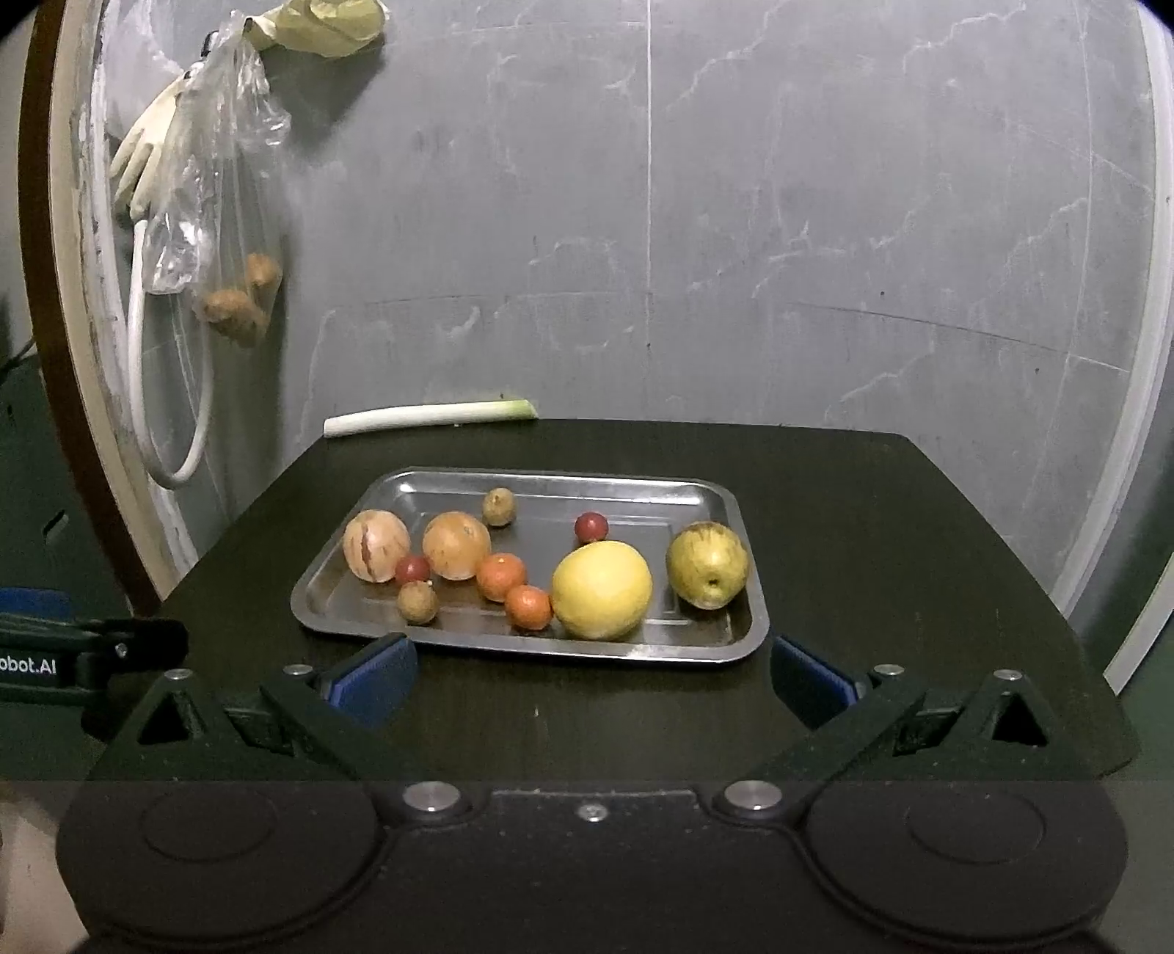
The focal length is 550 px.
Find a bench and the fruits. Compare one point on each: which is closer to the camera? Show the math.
Bench: at (918, 588), depth ≈ 34.1 cm
Fruits: at (602, 590), depth ≈ 28.4 cm
Compare the depths: 28.4 < 34.1
Closer to the camera: fruits
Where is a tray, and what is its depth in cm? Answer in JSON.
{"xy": [704, 499], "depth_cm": 43.5}
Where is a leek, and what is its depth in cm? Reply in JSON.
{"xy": [429, 414], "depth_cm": 57.4}
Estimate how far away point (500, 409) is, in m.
0.580
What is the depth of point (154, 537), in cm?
54.8
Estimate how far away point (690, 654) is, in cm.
28.1
